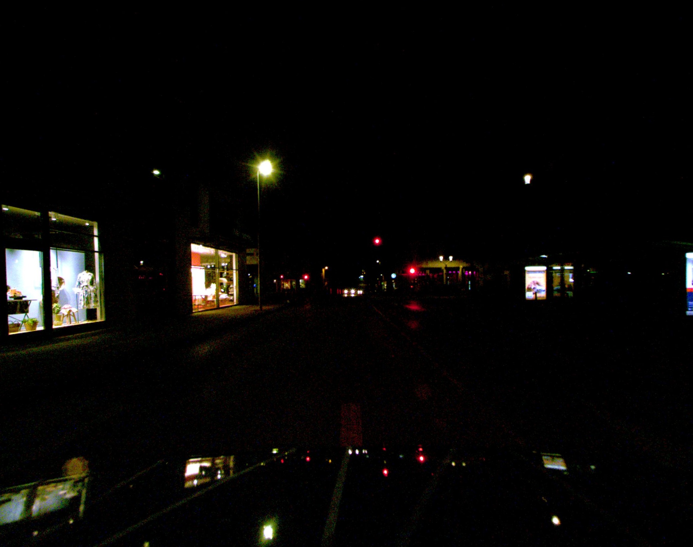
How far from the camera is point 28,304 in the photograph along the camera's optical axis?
29.0 ft

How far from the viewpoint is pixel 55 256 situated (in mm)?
9695

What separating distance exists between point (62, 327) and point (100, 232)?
3.14 m

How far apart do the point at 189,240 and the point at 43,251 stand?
23.3ft

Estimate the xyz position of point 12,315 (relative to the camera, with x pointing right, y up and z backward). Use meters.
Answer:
(-8.37, -1.06, -7.93)

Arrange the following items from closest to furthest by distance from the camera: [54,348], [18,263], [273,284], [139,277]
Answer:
1. [54,348]
2. [18,263]
3. [139,277]
4. [273,284]

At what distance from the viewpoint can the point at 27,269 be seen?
8843 millimetres

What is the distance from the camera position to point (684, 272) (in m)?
9.19

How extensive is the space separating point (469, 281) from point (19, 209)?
34.2 metres

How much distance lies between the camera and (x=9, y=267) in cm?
840

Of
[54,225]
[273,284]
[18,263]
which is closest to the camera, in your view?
[18,263]

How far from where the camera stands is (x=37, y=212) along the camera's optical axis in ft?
27.5

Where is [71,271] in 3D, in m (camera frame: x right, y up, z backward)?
(-8.77, 0.05, -10.18)

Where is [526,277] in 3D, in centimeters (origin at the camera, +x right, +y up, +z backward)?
(1022, -26, -1755)

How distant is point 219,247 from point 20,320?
33.0 ft

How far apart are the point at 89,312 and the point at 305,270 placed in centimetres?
4321

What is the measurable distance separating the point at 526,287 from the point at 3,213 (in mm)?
21046

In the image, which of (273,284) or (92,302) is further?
(273,284)

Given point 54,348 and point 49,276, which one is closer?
point 54,348

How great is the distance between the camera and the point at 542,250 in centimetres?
3592

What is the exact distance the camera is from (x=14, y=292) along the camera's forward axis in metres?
8.49

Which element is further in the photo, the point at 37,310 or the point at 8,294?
the point at 37,310

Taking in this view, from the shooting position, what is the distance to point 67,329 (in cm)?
931
